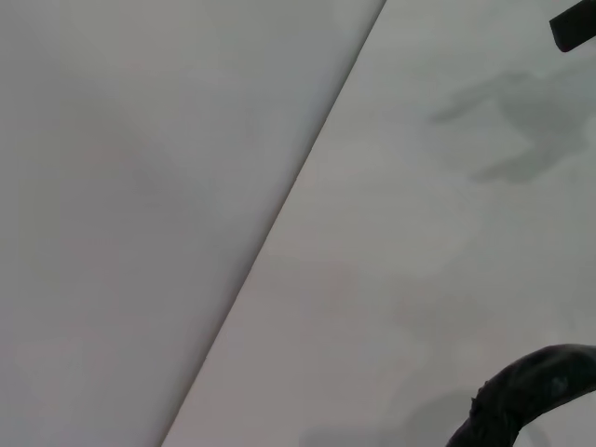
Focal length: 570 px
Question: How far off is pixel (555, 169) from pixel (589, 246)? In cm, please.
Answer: 6.4 cm.

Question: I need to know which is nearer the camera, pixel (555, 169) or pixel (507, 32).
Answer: Pixel (555, 169).

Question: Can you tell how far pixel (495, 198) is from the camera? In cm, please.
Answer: 40.0 cm.

